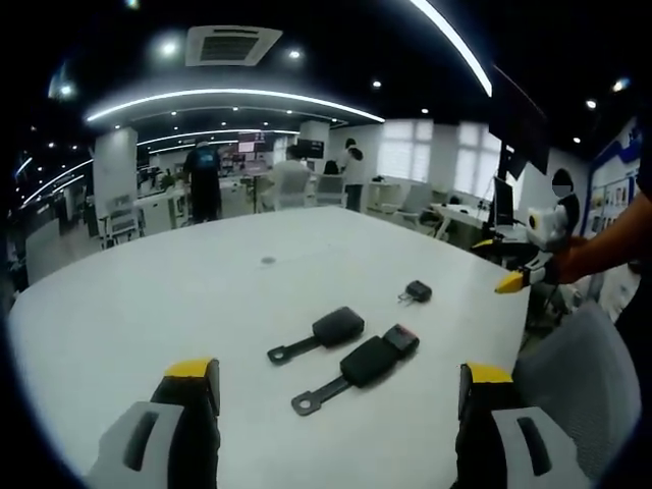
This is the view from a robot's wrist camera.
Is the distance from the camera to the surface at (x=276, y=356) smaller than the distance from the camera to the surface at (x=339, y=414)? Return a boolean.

False

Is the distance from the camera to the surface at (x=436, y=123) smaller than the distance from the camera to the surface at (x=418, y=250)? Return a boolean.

False

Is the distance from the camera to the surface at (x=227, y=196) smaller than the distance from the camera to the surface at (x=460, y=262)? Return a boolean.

False

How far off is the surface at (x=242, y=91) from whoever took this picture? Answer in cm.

303.2

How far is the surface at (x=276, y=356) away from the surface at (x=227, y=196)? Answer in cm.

325.0

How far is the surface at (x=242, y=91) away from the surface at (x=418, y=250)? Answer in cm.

463.4

